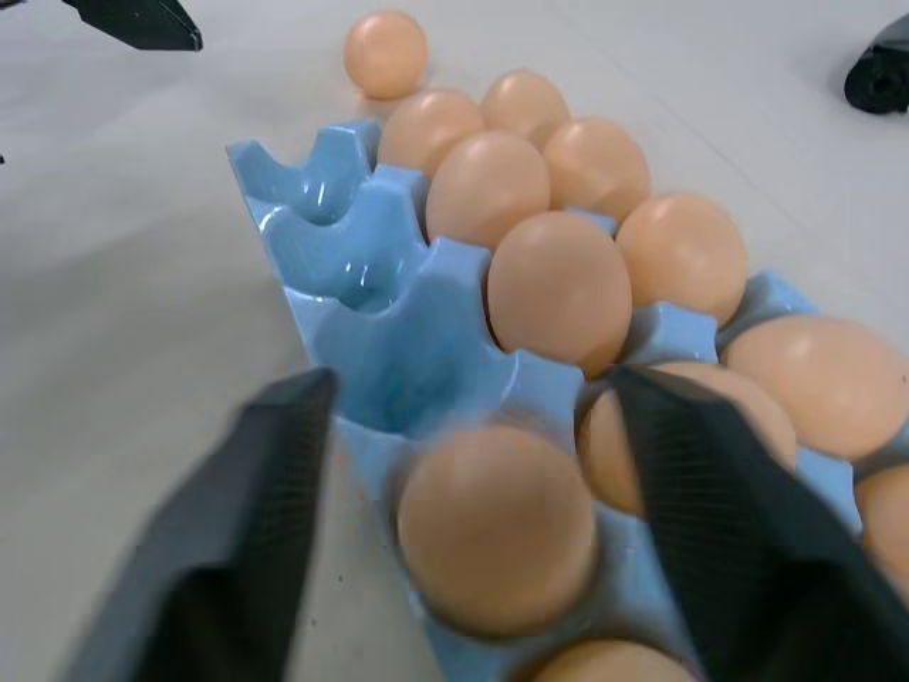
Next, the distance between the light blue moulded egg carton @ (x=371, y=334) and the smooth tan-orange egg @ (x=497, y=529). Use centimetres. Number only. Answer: 7.2
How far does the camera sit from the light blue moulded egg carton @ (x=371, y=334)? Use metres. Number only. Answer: 0.155
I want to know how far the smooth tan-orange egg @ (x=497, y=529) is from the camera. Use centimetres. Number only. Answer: 9.9
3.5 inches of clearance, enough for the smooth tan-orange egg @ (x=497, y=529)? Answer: yes
